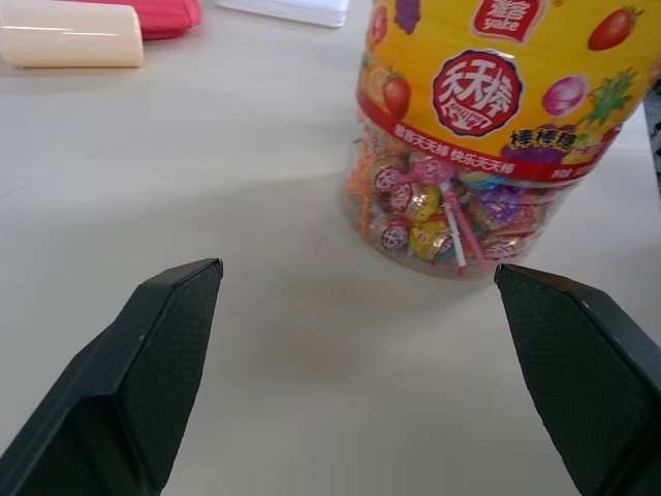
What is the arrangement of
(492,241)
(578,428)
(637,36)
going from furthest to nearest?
(492,241) > (637,36) > (578,428)

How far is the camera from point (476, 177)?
0.19 meters

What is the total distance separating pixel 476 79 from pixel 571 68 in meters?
0.03

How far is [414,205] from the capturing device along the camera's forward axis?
212 mm

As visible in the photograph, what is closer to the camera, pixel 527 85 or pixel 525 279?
pixel 525 279

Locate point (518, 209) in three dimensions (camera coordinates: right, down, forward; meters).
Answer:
(0.094, -0.018, 0.200)

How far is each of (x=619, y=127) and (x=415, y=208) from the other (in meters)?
0.10

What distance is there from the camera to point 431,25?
15.7 centimetres

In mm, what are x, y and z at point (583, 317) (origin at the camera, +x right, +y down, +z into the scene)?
(43, 12, 69)

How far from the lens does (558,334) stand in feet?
0.25

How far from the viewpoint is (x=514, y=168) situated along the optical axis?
0.593 feet

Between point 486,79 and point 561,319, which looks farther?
point 486,79

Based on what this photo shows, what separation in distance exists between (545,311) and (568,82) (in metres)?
0.12

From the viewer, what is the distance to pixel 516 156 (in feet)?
0.58

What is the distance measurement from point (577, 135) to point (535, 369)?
0.423ft

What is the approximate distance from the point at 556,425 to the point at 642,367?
2.2 cm

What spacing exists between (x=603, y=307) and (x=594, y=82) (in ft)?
0.40

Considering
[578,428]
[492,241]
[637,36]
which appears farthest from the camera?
[492,241]

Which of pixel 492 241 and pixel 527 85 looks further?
pixel 492 241

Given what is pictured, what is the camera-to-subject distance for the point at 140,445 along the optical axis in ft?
0.20

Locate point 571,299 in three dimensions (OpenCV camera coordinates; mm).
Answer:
(44, 10, 72)

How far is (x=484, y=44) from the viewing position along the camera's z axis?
0.15 metres

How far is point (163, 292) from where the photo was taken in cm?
7.1
